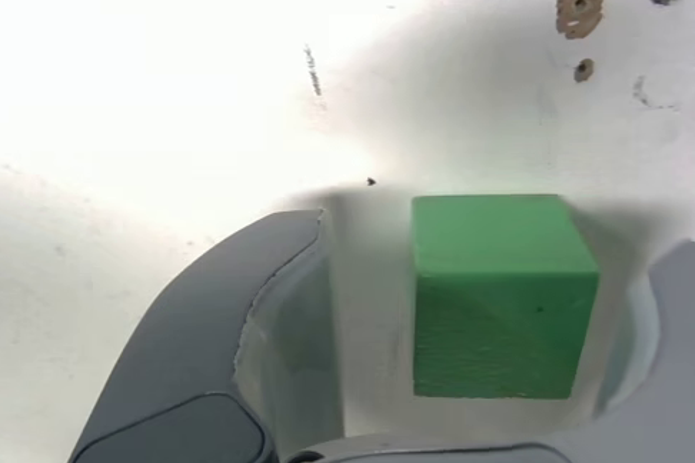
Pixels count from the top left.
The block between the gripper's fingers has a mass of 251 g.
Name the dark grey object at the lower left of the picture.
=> It is a finger of the gripper.
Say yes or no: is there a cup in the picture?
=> No, there isn't.
Edge to edge, how wide is the green cube at (502,300)?
=> ~3.8 cm
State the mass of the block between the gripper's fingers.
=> 251 g
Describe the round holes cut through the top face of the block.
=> The block's top has no holes.
Guess how far the white table at (130,95) is from the lens.
=> ~15.0 cm
